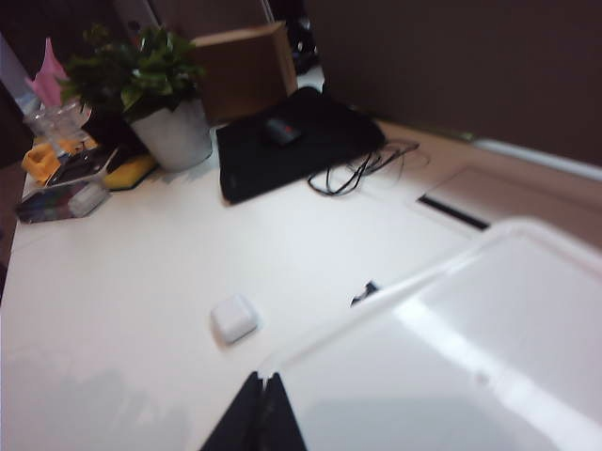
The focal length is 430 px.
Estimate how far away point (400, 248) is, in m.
0.483
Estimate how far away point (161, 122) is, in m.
0.810
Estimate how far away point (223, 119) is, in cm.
104.5
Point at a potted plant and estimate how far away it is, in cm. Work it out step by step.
Location: (143, 82)
Edges: (128, 122), (184, 39)
Size in the image = sqrt((184 - 128)^2 + (122 - 39)^2) = 100 px
Real size: about 18.4 cm
Depth = focal length * real size / size in the image = 430 * 18.4 / 100 = 79.1 cm
